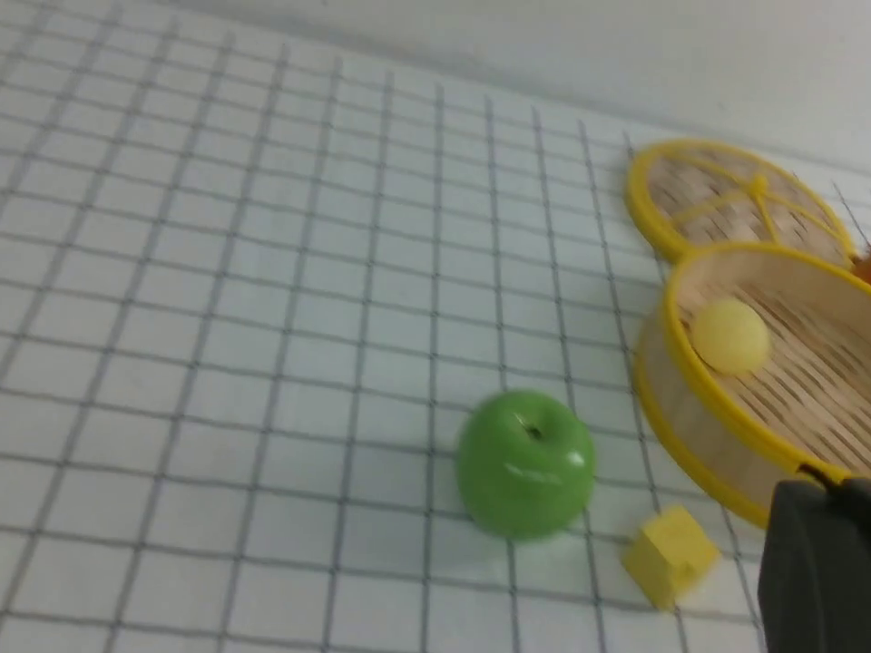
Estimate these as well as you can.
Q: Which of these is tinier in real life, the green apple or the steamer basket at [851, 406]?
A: green apple
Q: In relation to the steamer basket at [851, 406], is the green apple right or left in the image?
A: left
